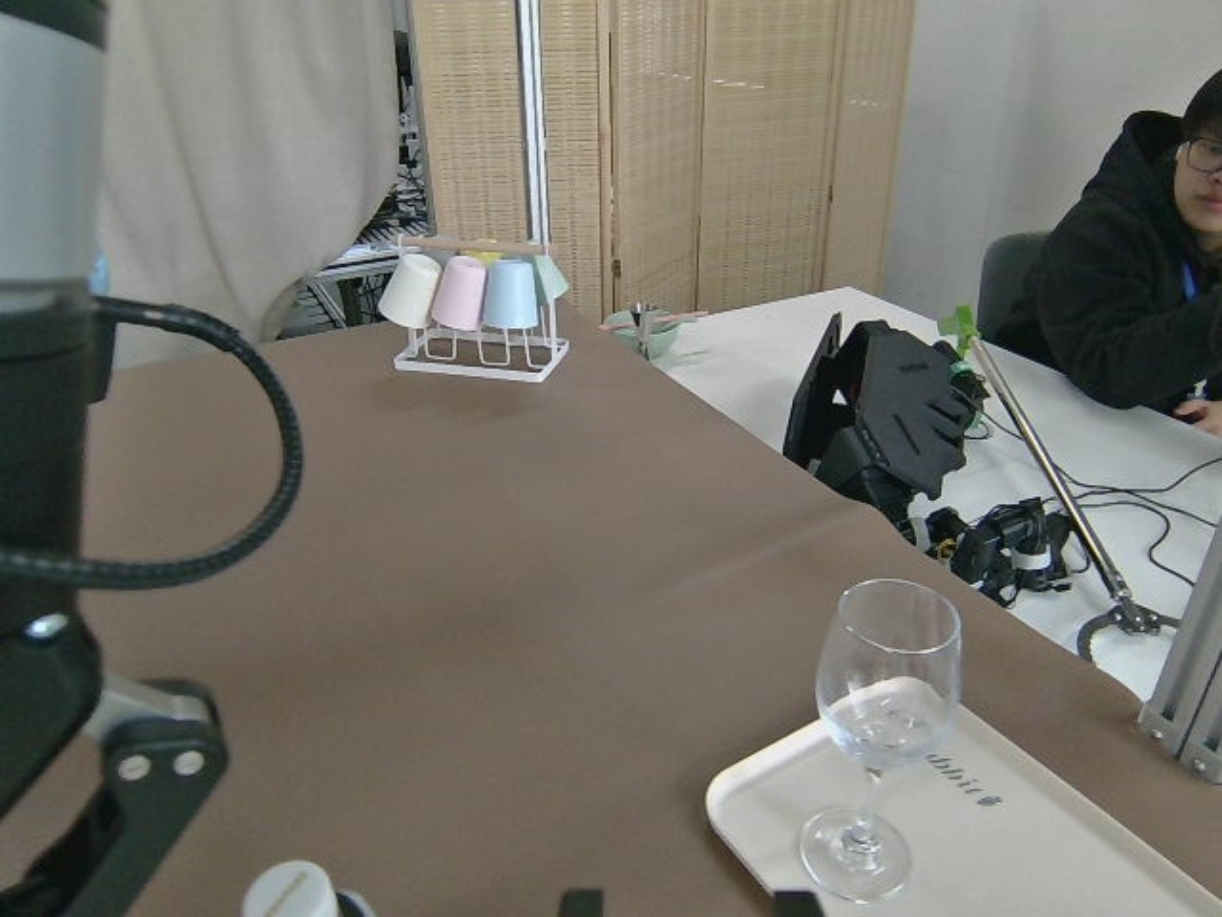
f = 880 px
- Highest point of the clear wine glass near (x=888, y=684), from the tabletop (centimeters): 19.6
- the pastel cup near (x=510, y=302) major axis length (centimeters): 9.0
